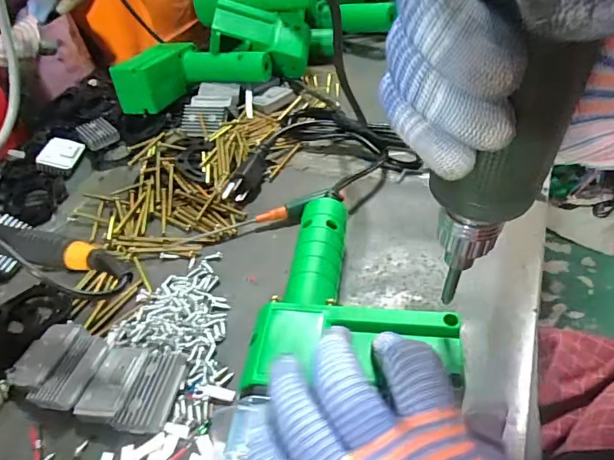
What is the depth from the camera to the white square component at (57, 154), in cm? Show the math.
Opposite edges: (35, 162), (85, 145)
Physical size across the line of sight ≈ 5.5 cm
Size in the image = √((85 - 35)² + (162 - 145)²) = 53 px
Focal length ≈ 460 px
Distance from the camera = focal length · physical size / size in the image = 460 · 5.5 / 53 = 47.7 cm
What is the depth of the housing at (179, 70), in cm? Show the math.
Opposite edges: (118, 99), (269, 54)
Physical size across the line of sight ≈ 18.4 cm
Size in the image = √((269 - 118)² + (99 - 54)²) = 158 px
Distance from the camera = focal length · physical size / size in the image = 460 · 18.4 / 158 = 53.6 cm
